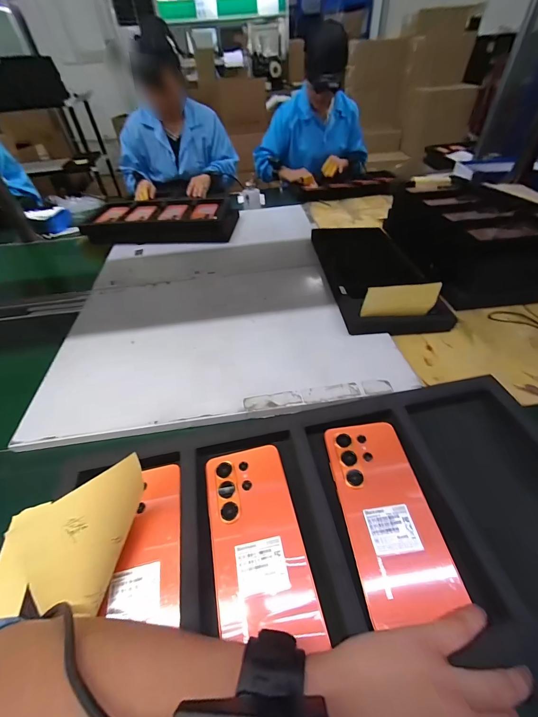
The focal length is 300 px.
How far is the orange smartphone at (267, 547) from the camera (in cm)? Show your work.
Opposite edges: (254, 447), (305, 651)
True size parallel to the image plane: about 18.6 cm
Size in pixels = sqrt((305 - 254)^2 + (651 - 447)^2) = 210 px
Distance = focal length * true size / size in pixels = 300 * 18.6 / 210 = 26.6 cm
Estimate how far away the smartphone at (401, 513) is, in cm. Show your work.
Opposite edges: (372, 422), (424, 623)
True size parallel to the image plane: about 19.1 cm
Size in pixels = sqrt((424 - 372)^2 + (623 - 422)^2) = 208 px
Distance = focal length * true size / size in pixels = 300 * 19.1 / 208 = 27.5 cm
